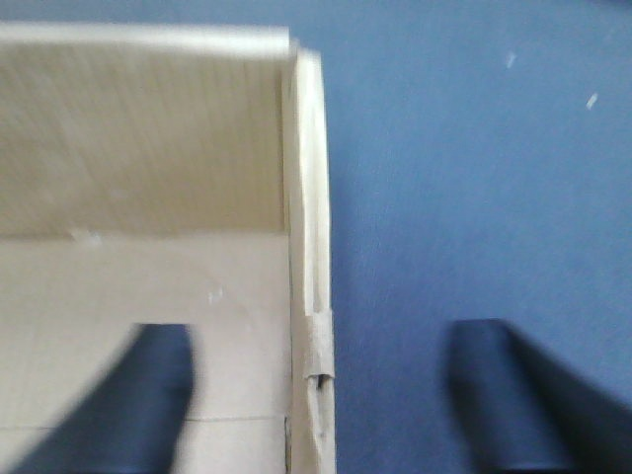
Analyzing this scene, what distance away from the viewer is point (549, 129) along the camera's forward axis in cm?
50.0

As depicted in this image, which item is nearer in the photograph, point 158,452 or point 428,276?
point 158,452

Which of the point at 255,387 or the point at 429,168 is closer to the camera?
the point at 255,387

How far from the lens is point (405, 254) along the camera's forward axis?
0.419 metres

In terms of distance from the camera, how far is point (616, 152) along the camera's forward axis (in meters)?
0.492

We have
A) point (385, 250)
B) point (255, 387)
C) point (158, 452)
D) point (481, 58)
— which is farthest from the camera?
point (481, 58)

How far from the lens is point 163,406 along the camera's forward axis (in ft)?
0.264

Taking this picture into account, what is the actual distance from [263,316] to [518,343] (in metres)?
0.287

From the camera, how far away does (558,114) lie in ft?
1.678

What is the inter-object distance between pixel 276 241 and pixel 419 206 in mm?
137

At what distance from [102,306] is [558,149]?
439 millimetres

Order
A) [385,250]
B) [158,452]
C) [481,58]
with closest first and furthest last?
[158,452]
[385,250]
[481,58]

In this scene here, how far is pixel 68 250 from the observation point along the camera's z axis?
384 millimetres

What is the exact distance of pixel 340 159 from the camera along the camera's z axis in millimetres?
463

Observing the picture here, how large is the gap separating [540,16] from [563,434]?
24.60 inches

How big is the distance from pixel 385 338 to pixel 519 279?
130 millimetres

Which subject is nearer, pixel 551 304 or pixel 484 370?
pixel 484 370

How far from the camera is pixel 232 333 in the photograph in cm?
36.1

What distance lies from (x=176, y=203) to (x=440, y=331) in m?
0.228

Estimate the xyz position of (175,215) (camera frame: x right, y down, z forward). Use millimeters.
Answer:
(-107, -4, 374)

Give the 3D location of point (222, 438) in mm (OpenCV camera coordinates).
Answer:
(-62, 146, 328)

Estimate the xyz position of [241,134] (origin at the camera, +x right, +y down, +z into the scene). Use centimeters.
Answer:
(-4.6, -5.3, 30.2)

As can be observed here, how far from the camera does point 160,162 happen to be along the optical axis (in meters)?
0.320
